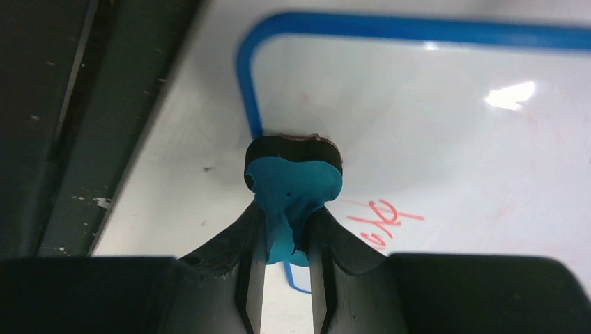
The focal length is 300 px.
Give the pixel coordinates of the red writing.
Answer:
(380, 221)

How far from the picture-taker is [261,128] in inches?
6.72

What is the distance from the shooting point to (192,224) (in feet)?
0.683

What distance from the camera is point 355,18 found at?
0.143 m

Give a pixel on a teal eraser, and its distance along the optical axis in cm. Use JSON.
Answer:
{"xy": [293, 191], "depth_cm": 11.7}

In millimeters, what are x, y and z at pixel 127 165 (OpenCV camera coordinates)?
(-93, 0, 168)

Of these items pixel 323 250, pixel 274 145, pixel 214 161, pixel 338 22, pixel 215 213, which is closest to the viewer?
pixel 323 250

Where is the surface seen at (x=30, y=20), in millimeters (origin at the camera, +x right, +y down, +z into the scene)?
(-93, -52, 106)

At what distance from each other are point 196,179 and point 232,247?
10.7cm

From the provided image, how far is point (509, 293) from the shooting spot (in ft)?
0.103

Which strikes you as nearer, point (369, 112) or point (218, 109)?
point (218, 109)

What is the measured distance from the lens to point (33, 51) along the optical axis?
0.370ft

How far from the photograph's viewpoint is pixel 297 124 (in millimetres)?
175

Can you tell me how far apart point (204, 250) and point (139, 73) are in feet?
0.321

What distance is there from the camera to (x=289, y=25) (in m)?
0.137

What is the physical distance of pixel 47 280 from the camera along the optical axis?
32 mm

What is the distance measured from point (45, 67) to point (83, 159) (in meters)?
0.062

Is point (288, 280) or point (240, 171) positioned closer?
point (240, 171)
